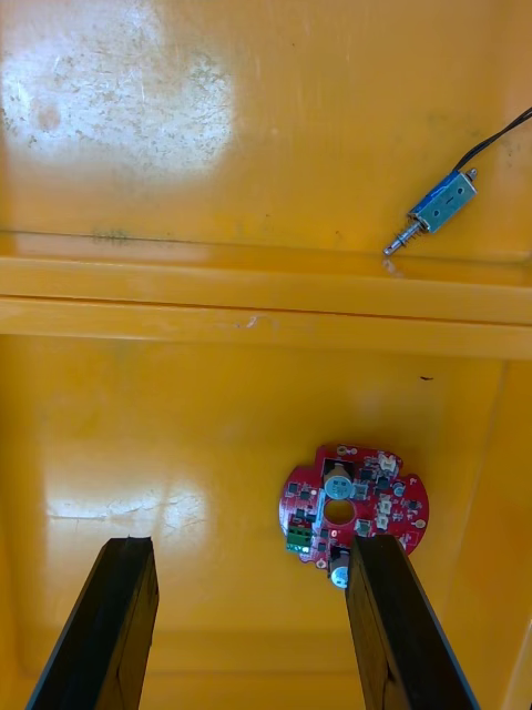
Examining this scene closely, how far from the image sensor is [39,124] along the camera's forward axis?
205mm

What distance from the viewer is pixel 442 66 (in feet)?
0.68

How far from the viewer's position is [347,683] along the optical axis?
321 mm

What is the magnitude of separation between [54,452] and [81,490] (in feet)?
0.10

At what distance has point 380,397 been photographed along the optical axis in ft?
0.84

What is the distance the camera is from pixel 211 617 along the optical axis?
30.0 centimetres

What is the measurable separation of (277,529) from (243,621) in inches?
3.18

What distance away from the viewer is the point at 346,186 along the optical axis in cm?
22.0

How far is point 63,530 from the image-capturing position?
0.897ft

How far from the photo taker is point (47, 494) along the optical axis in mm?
265

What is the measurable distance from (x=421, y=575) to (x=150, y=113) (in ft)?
1.08

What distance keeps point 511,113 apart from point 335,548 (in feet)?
0.84

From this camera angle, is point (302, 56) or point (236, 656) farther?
point (236, 656)

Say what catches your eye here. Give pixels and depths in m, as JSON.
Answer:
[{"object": "circuit board", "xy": [353, 513], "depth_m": 0.263}]

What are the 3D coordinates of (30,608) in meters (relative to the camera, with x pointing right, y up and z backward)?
(-0.152, -0.178, -0.290)

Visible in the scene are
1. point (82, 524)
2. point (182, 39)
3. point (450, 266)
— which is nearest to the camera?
point (182, 39)

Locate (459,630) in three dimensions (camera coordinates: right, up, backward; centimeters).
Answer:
(14.1, -19.7, -29.7)

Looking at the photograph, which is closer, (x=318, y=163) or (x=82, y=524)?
(x=318, y=163)
